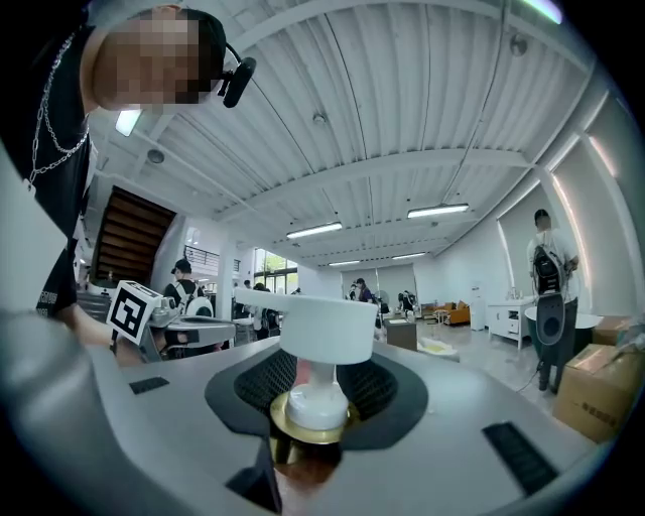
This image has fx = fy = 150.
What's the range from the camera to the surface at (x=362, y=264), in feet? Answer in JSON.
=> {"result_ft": 17.1}
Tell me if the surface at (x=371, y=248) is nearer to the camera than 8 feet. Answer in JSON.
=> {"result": false}
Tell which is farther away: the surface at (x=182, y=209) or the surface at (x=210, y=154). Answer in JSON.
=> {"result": "surface at (x=182, y=209)"}
